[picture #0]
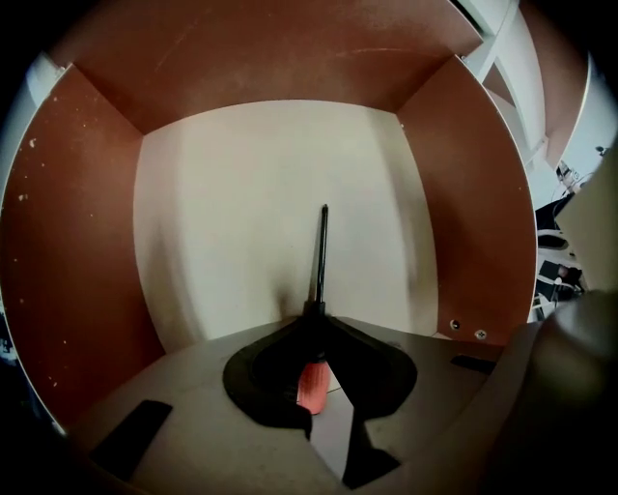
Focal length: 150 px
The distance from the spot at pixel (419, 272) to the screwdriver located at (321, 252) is 3.9 inches.
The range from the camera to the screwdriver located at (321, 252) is 4.0 inches.
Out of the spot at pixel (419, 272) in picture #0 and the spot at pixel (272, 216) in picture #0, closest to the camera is the spot at pixel (272, 216) in picture #0.
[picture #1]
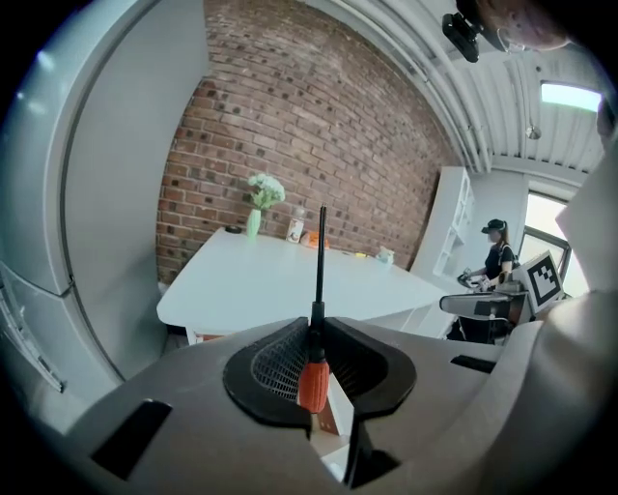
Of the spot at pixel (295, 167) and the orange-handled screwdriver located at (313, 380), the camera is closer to the orange-handled screwdriver located at (313, 380).
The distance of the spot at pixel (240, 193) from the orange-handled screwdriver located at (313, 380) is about 29.8 inches.
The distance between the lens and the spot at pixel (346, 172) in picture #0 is 4.2 inches.
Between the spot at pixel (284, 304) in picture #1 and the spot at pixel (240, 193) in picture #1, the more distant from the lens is the spot at pixel (240, 193) in picture #1.
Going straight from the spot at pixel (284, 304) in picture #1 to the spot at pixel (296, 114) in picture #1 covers 34.7 inches.
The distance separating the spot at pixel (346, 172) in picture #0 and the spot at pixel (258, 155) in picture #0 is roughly 2.7 inches.
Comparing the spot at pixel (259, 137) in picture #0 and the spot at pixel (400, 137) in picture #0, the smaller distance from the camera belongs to the spot at pixel (259, 137) in picture #0.
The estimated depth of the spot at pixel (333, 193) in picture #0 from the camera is 4.1 inches.
